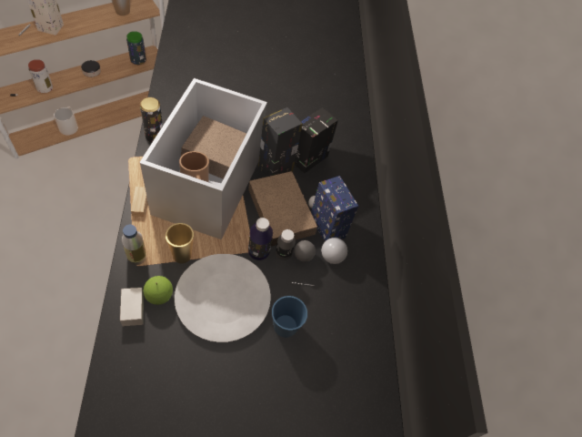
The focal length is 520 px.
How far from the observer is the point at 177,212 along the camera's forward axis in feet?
4.26

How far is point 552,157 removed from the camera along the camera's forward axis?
2.95 meters

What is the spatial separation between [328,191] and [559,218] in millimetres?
1965

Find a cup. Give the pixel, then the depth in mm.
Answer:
[180,238], 1276 mm

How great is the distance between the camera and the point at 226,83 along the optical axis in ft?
5.40

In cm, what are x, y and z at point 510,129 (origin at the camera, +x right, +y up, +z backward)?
(129.1, 52.1, -303.3)

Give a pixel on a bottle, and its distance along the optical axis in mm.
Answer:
[285, 245], 1273 mm

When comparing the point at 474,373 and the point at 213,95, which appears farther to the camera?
the point at 213,95

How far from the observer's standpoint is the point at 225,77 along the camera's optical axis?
165.9cm

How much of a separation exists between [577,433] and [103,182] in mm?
2372

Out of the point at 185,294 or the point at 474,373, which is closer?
the point at 474,373

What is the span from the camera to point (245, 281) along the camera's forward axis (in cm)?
127.9

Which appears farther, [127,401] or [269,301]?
[269,301]

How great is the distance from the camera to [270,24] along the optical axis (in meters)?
1.83

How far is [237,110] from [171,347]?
62.2 centimetres

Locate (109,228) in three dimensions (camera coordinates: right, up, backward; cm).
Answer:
(-83.3, -4.8, -236.8)

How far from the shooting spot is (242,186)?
4.507 ft

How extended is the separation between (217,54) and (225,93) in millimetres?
453

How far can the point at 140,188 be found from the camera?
136.6cm
